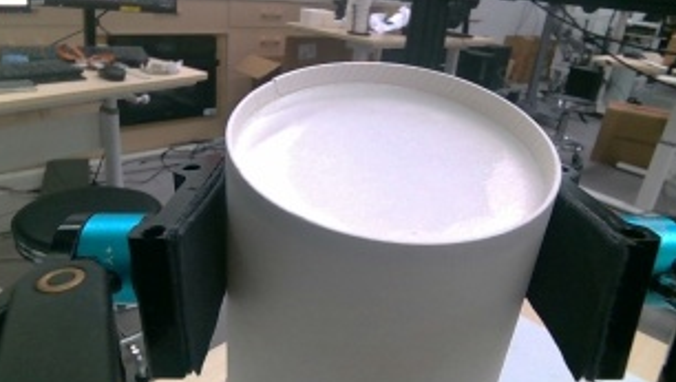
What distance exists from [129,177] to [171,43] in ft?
2.411

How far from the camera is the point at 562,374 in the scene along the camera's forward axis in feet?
1.564

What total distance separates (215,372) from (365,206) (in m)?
0.404

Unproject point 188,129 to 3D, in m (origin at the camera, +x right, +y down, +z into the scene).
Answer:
(-0.843, -0.350, 2.683)

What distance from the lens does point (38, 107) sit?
1133 mm

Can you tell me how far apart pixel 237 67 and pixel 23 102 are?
155.1 centimetres

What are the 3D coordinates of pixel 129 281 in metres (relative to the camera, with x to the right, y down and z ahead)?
(-0.034, 0.015, 0.078)

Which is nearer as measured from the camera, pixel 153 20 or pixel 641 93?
pixel 153 20

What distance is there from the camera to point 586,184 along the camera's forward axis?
109.56 inches

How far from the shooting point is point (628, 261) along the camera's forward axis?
0.241 ft

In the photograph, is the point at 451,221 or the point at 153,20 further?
the point at 153,20

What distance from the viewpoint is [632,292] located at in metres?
0.075

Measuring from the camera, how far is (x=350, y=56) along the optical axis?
8.395 ft

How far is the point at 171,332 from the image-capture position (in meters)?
0.078

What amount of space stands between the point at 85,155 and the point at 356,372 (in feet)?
8.006

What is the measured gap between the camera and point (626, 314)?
7.6cm

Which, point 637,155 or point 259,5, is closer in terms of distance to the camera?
point 259,5

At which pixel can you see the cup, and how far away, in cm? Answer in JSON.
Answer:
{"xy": [389, 272], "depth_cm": 7.1}
